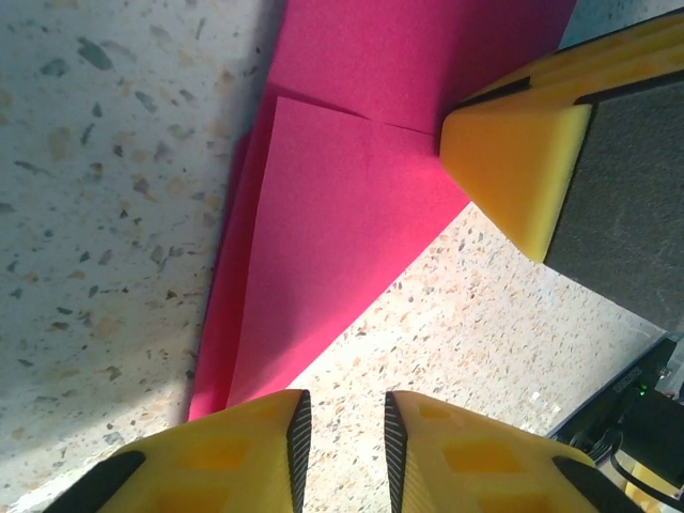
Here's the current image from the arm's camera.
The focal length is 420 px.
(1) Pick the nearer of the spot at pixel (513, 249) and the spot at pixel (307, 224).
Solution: the spot at pixel (307, 224)
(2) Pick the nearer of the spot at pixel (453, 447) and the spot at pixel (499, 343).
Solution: the spot at pixel (453, 447)
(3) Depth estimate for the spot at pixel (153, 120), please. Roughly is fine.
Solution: 3 inches
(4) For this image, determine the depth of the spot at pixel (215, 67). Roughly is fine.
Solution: 3 inches
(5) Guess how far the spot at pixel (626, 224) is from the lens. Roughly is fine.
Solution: 3 inches
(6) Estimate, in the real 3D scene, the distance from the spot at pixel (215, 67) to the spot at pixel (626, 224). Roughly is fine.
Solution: 3 inches
